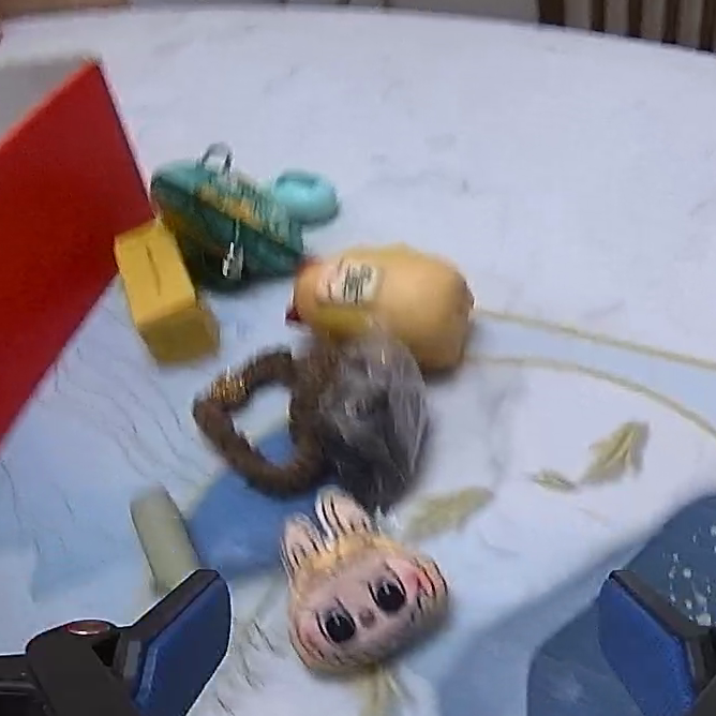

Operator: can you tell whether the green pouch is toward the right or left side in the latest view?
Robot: left
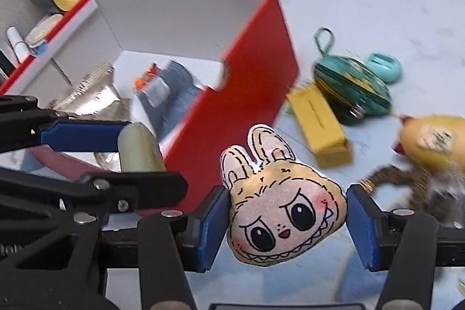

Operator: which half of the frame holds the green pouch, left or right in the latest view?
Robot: right
